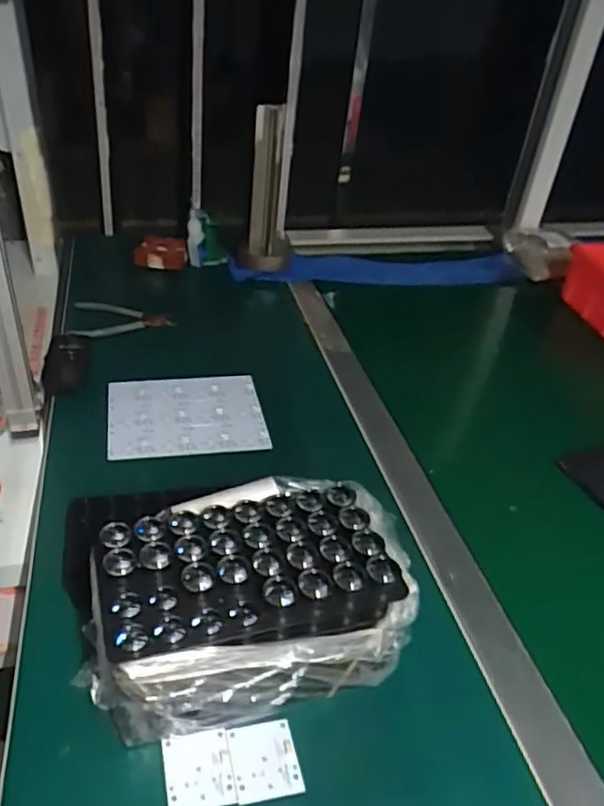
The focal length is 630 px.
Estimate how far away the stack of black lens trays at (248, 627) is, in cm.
45.1
